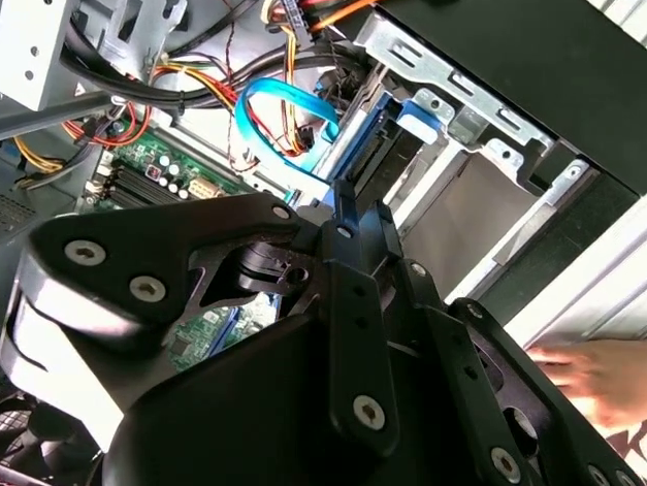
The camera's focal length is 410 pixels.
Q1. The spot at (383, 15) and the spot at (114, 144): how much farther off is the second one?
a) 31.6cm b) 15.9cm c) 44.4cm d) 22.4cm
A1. b)

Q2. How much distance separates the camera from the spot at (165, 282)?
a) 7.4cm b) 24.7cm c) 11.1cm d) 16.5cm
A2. a)

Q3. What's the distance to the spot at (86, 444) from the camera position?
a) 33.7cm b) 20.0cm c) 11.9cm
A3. a)

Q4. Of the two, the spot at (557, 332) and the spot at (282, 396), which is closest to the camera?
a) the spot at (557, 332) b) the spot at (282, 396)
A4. b)

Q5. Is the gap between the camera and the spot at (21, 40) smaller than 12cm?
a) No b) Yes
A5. a)

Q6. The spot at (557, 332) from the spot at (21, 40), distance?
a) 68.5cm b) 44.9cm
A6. b)

